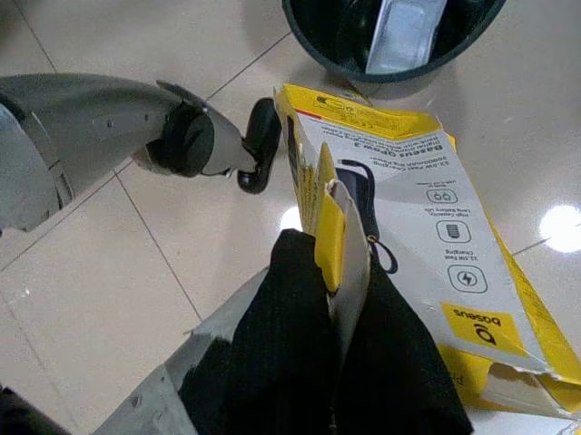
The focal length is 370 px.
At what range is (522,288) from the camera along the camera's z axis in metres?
0.114

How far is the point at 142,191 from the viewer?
77.1cm

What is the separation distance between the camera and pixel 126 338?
0.846 m

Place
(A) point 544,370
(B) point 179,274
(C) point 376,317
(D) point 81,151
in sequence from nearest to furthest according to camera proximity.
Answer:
(C) point 376,317
(A) point 544,370
(D) point 81,151
(B) point 179,274

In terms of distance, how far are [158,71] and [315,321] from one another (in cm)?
78.8

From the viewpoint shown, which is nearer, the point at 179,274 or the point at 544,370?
the point at 544,370

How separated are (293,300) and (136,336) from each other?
889 mm

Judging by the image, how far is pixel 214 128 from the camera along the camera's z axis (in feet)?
1.384

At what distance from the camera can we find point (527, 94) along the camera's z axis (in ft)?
1.892

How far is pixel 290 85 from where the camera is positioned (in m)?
0.177

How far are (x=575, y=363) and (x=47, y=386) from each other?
1177 mm

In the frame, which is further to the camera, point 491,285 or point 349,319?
point 491,285

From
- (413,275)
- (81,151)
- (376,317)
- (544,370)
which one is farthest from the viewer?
(81,151)

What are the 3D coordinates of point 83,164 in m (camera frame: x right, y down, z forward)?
(-0.148, -0.034, 0.265)

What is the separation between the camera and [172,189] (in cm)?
75.0

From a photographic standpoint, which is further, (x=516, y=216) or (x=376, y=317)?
(x=516, y=216)

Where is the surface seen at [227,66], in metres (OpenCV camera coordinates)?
(-0.118, -0.276, 0.696)

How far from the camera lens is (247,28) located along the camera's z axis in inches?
26.55

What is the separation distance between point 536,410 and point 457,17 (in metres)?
0.581

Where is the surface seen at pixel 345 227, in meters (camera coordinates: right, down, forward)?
(0.011, 0.003, 0.073)

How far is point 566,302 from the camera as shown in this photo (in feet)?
1.946

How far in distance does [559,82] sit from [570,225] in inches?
8.79

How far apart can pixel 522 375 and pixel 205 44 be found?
0.746 m
